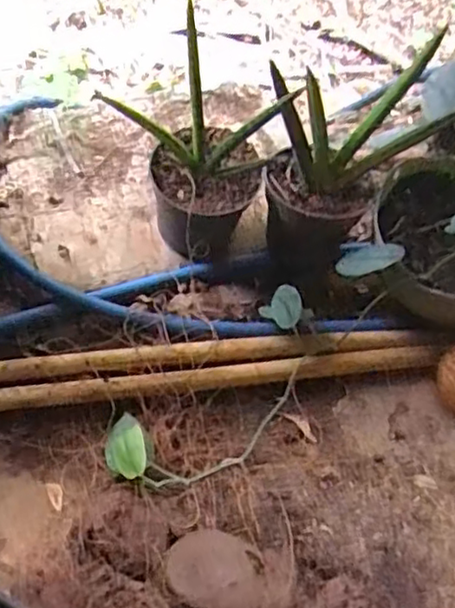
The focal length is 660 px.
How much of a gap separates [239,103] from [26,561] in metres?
0.708

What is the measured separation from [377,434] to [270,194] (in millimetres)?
282

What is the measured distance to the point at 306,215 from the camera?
75.0 cm

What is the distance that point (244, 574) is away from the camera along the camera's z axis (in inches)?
20.04

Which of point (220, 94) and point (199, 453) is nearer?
point (199, 453)

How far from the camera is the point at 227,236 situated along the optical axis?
2.550 ft

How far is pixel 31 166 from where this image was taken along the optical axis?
2.842 feet

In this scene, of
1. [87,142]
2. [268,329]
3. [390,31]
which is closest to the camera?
[268,329]

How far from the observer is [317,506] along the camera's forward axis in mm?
582

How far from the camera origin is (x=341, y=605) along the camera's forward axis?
0.528m

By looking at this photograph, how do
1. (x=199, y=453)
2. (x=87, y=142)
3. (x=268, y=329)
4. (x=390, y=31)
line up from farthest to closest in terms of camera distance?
(x=390, y=31)
(x=87, y=142)
(x=268, y=329)
(x=199, y=453)

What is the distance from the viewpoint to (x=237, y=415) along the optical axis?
2.255 feet

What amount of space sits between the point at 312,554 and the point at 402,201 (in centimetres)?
39.8

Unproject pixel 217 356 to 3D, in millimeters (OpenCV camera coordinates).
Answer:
(-12, 57, 712)

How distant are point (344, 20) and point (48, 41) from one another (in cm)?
72.1

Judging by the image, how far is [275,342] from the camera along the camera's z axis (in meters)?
0.726

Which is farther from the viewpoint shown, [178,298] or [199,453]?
[178,298]

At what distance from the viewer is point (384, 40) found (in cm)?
166.5

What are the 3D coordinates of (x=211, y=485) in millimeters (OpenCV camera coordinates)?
(-16, 174, 629)

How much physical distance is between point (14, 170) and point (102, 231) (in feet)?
0.516

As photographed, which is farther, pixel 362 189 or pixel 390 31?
pixel 390 31

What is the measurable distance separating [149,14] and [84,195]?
964mm

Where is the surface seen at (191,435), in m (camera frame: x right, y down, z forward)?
(-0.036, 0.132, 0.655)
